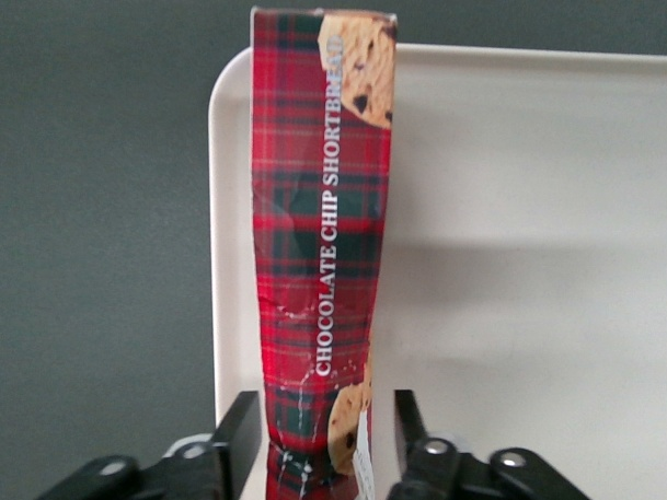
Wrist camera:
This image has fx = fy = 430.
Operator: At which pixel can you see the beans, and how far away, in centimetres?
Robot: Not in view
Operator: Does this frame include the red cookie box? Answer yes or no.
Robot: Yes
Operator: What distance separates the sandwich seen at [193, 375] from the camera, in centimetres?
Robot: Sandwich not found
